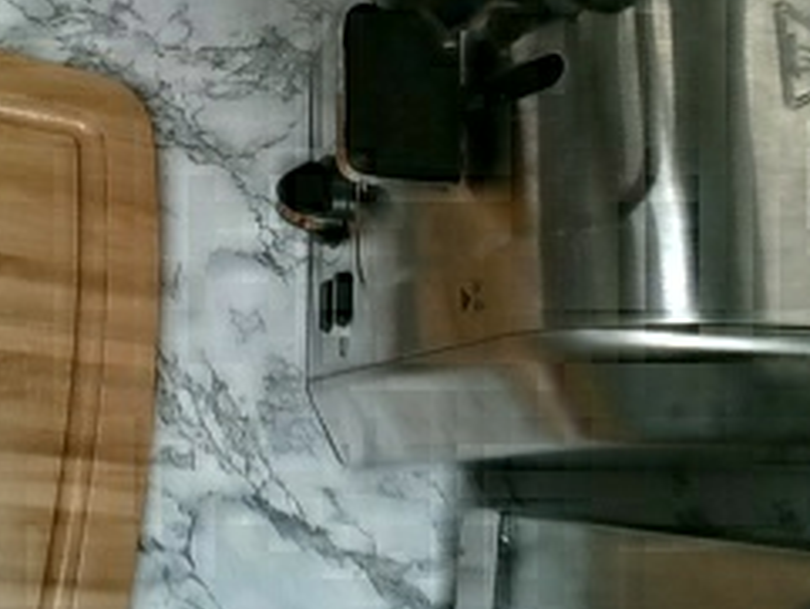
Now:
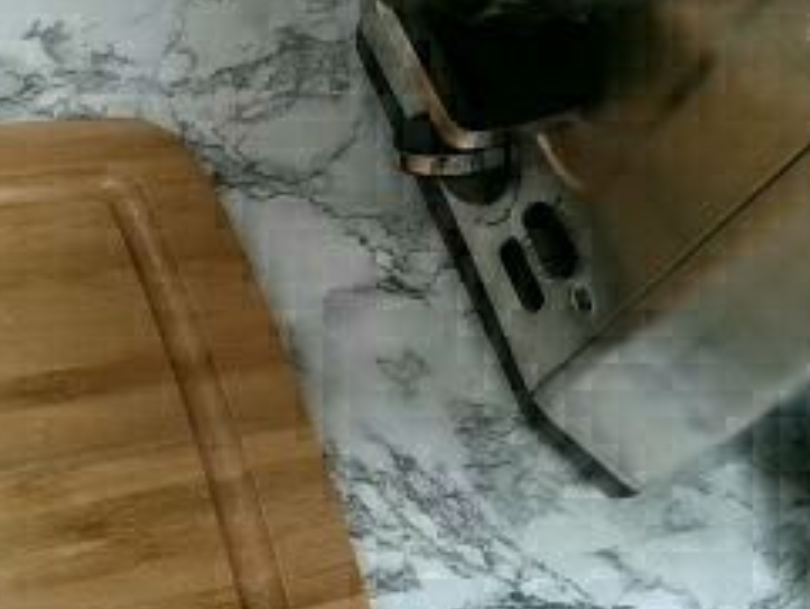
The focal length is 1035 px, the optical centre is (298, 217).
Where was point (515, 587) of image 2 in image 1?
[257, 491]
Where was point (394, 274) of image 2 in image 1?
[270, 251]
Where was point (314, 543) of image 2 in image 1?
[125, 424]
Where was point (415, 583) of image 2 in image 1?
[192, 466]
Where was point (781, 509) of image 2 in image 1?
[462, 507]
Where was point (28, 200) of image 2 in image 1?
[21, 120]
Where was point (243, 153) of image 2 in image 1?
[198, 120]
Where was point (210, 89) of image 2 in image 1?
[193, 60]
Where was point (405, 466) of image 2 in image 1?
[218, 388]
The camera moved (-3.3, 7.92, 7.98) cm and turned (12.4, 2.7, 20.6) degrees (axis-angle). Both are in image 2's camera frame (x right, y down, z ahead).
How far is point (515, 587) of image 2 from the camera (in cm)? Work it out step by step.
In image 1: (257, 491)
Lens distortion: small
Corrected for the turn = (257, 491) rotated by (-12.4, -2.7, -20.6) degrees = (353, 751)
Parallax in y = 751 − 587 = 164 px
Pixels from centre = 751 − 217 = 534 px
Depth = (focal length × move down − pixels from centre × move ahead) / parallax = (1035 × 7.92 − 534 × 7.98) / 164 = (8197.2 − 4261.32) / 164 = 3935.88 / 164 = 24.0 cm
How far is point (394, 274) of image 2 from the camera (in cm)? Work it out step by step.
In image 1: (270, 251)
Lens distortion: small
Corrected for the turn = (270, 251) rotated by (-12.4, -2.7, -20.6) degrees = (275, 493)
Parallax in y = 493 − 274 = 219 px
Pixels from centre = 493 − 217 = 276 px
Depth = (focal length × move down − pixels from centre × move ahead) / parallax = (1035 × 7.92 − 276 × 7.98) / 219 = (8197.2 − 2202.48) / 219 = 5994.72 / 219 = 27.4 cm
